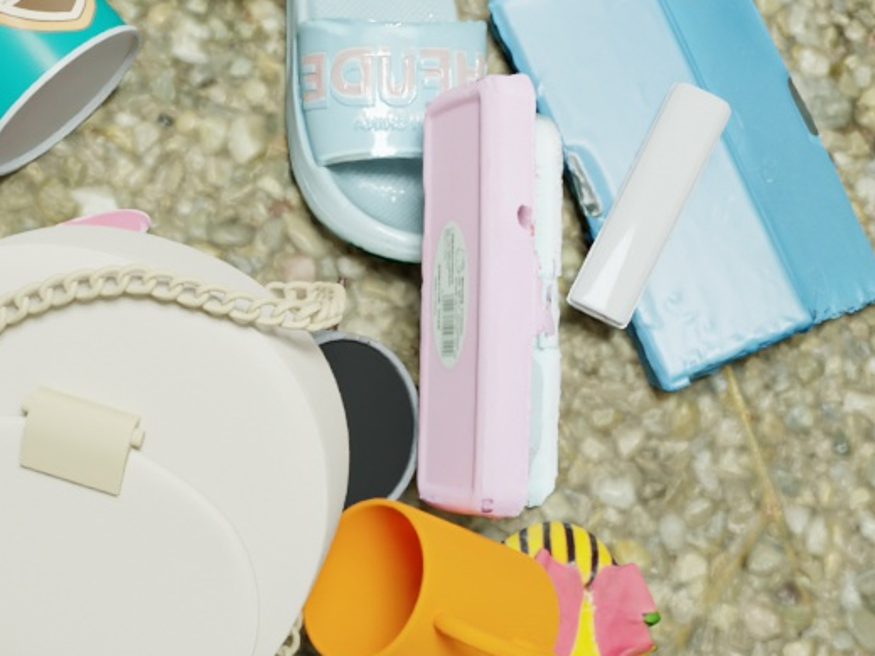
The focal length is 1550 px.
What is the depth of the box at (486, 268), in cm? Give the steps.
Edges: (495, 74), (486, 517)
Physical size parallel to the image plane ≈ 21.2 cm
Size in the image = √((495 − 486)² + (517 − 74)²) = 443 px
Depth = focal length × physical size ÷ size in the image = 1550 × 21.2 ÷ 443 = 74.2 cm
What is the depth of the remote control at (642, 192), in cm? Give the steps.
Edges: (705, 89), (594, 317)
Physical size parallel to the image plane ≈ 13.0 cm
Size in the image = √((705 − 594)² + (317 − 89)²) = 254 px
Depth = focal length × physical size ÷ size in the image = 1550 × 13.0 ÷ 254 = 79.3 cm
